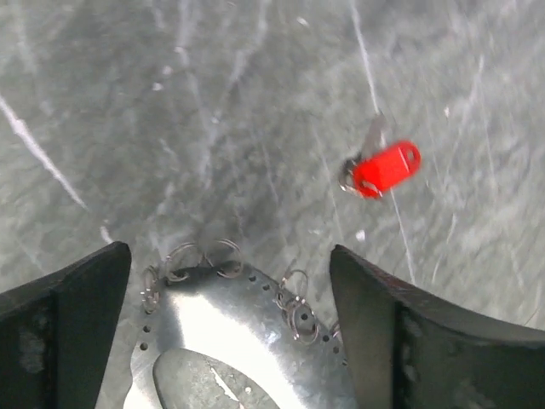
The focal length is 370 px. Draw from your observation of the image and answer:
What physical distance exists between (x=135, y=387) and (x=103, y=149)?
12.9 cm

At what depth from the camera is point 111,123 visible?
188 mm

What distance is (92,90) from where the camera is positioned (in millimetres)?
186

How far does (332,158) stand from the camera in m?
0.222

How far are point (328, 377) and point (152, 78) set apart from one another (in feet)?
0.653

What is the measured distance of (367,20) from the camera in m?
0.228

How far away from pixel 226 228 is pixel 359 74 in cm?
12.3

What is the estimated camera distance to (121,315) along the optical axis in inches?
7.48

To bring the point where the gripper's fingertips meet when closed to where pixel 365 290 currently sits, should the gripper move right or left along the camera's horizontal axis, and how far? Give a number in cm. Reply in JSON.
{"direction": "right", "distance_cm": 4.5}

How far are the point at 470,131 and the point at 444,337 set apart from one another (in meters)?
0.216

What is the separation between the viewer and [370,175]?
0.722 feet

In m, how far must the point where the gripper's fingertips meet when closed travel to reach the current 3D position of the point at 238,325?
0.077

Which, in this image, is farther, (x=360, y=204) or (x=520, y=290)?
(x=520, y=290)

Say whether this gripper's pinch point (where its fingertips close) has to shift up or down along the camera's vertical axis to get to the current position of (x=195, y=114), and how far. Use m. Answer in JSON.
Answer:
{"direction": "up", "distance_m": 0.068}

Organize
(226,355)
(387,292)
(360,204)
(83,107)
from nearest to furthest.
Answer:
(387,292) < (83,107) < (226,355) < (360,204)

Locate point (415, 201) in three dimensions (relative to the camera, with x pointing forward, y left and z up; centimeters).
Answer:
(23.7, -8.9, 0.2)

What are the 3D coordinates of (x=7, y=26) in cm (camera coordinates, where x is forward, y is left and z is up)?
(17.5, 13.4, 9.0)

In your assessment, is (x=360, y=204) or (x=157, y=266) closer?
(x=157, y=266)

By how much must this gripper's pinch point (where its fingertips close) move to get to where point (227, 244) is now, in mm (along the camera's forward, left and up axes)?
(57, 7, -4)

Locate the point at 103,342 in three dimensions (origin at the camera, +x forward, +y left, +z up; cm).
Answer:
(11.8, 5.7, -4.6)

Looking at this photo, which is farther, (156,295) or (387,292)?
(156,295)

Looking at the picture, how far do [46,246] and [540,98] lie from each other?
32.3 centimetres

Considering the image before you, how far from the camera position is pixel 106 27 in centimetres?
18.8

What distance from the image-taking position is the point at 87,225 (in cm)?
18.5

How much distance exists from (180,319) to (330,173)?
0.394 feet

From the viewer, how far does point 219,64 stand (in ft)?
0.668

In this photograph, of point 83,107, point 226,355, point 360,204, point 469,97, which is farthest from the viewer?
point 469,97
